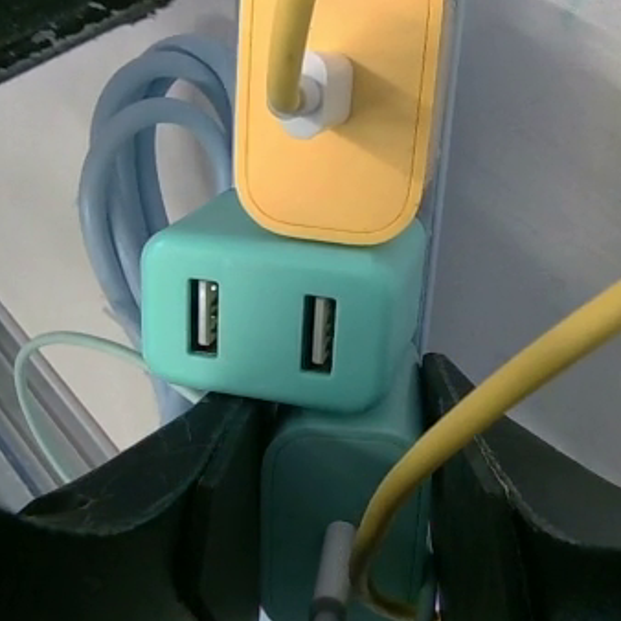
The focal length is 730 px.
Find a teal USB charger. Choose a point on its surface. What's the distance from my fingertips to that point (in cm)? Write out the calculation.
Where the fingertips would meet: at (349, 370), depth ≈ 14.9 cm
Teal USB charger: at (254, 313), depth ≈ 10.7 cm
Ahead = object depth − fingertip depth = 10.7 − 14.9 = -4.2 cm
Right of the fingertips ≈ -1.4 cm
Down from the fingertips ≈ -1.4 cm
Straight-line distance = √(ahead² + right² + down²) = √((-4.2)² + (-1.4)² + (-1.4)²) = 4.6 cm
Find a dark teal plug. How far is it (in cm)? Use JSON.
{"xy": [327, 460], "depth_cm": 11.3}
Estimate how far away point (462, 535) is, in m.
0.095
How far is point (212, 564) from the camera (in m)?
0.082
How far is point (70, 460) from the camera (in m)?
0.315
